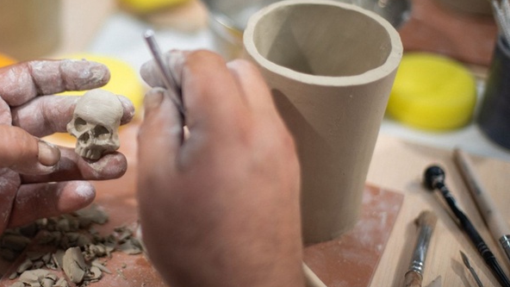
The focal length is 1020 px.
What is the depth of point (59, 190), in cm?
56.8
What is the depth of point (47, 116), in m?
0.589
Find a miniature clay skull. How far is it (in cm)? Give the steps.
Pixel: (96, 124)
Edge pixels: (90, 159), (102, 90)
Apparent span = sqrt((102 - 90)^2 + (159 - 90)^2) = 70 px
True span ≈ 3.9 cm
Distance from the camera = focal length * true span / apparent span = 1020 * 3.9 / 70 = 56.8 cm
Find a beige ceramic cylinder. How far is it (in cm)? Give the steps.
Pixel: (326, 98)
Edge pixels: (318, 0), (340, 233)
Apparent span = sqrt((340 - 318)^2 + (233 - 0)^2) = 234 px
True span ≈ 12.8 cm
Distance from the camera = focal length * true span / apparent span = 1020 * 12.8 / 234 = 55.8 cm
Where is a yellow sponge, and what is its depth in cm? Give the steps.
Pixel: (432, 93)
Edge pixels: (393, 86), (475, 99)
Apparent span = sqrt((475 - 393)^2 + (99 - 86)^2) = 83 px
True span ≈ 5.7 cm
Distance from the camera = focal length * true span / apparent span = 1020 * 5.7 / 83 = 70.0 cm
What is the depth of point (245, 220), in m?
0.468
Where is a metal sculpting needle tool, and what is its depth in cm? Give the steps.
Pixel: (164, 71)
Edge pixels: (146, 30), (183, 118)
Apparent span = sqrt((183 - 146)^2 + (118 - 30)^2) = 95 px
True span ≈ 4.7 cm
Distance from the camera = focal length * true span / apparent span = 1020 * 4.7 / 95 = 50.5 cm
